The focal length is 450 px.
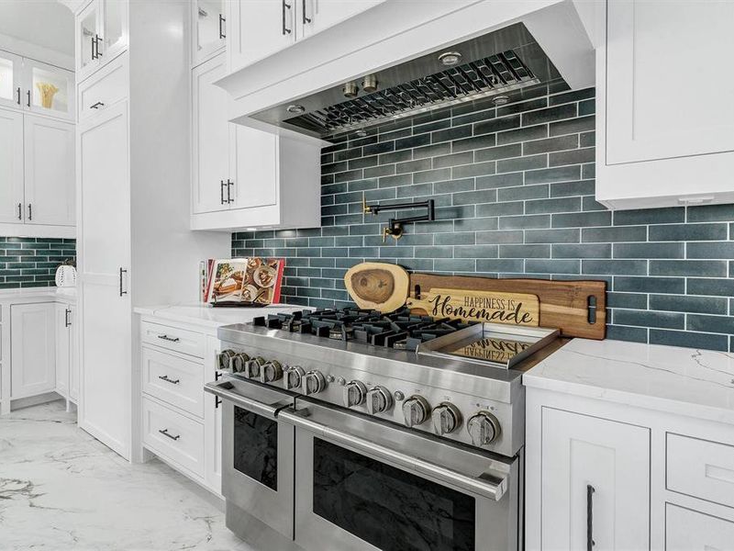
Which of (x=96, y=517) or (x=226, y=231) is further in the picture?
(x=226, y=231)

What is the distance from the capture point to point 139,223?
2.61 m

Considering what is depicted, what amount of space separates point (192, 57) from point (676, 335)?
115 inches

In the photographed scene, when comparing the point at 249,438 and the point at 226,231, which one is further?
the point at 226,231

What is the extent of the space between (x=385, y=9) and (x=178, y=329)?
1.74m

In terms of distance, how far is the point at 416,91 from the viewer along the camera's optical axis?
179 centimetres

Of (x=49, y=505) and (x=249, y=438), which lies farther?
(x=49, y=505)

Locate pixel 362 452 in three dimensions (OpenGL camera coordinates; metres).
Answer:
(-0.01, -0.55, -1.39)

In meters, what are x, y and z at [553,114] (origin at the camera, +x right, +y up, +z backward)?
(0.70, 0.61, -1.70)

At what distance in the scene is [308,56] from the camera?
1.70 meters

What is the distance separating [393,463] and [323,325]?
0.58 m

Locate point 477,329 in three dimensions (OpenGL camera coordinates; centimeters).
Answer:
(42, -20, -171)

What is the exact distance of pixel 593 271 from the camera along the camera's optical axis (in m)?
1.64

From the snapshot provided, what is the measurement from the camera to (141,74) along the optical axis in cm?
260

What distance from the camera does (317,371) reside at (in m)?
1.57

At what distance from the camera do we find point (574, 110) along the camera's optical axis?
165 cm

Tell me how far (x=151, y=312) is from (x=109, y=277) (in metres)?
0.52

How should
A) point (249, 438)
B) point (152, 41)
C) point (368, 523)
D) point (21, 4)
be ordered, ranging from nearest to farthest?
point (368, 523) → point (249, 438) → point (152, 41) → point (21, 4)

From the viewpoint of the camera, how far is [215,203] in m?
2.65

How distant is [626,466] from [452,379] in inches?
17.3

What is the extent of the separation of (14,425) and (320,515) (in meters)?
3.00

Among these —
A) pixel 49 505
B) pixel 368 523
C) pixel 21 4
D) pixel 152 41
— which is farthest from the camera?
pixel 21 4

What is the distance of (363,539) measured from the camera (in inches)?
57.2
